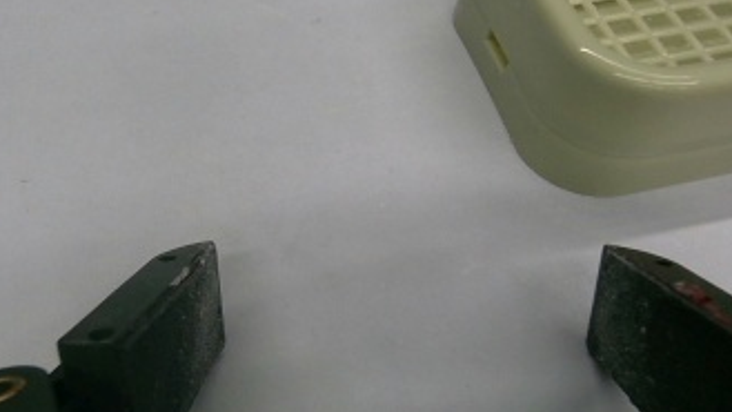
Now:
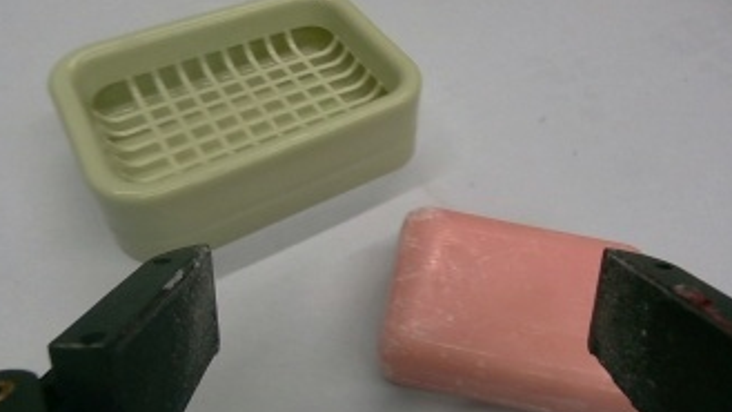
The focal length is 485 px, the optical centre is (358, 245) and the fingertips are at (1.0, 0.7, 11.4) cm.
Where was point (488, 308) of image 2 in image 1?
out of view
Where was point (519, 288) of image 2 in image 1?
out of view
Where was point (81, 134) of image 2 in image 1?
out of view
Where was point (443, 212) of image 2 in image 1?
out of view
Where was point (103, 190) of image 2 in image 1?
[594, 63]
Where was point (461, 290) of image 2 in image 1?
out of view
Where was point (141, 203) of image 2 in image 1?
[653, 92]
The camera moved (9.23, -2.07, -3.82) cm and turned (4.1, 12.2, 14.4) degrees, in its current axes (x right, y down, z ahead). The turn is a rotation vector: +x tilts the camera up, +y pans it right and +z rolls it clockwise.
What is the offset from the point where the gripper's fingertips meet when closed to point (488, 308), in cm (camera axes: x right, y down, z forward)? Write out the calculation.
In image 1: out of view, so can't triangulate
Depth ~ 13.1 cm
Right of the camera = (x - centre x) * depth / focal length = (488 - 358) * 13.1 / 485 = 3.5 cm
Down from the camera = (y - centre y) * depth / focal length = (308 - 245) * 13.1 / 485 = 1.7 cm
From the fingertips = (right, down, depth) - fingertips = (3.5, 1.7, 13.1) - (1.0, 0.7, 11.4) = (2.5, 1.0, 1.7) cm
Between the fingers? maybe
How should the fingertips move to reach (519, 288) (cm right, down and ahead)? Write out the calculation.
In image 1: out of view, so can't triangulate
Depth ~ 13.4 cm
Right of the camera = (x - centre x) * depth / focal length = (519 - 358) * 13.4 / 485 = 4.4 cm
Down from the camera = (y - centre y) * depth / focal length = (288 - 245) * 13.4 / 485 = 1.2 cm
From the fingertips = (right, down, depth) - fingertips = (4.4, 1.2, 13.4) - (1.0, 0.7, 11.4) = (3.4, 0.5, 2.0) cm
Between the fingers? no
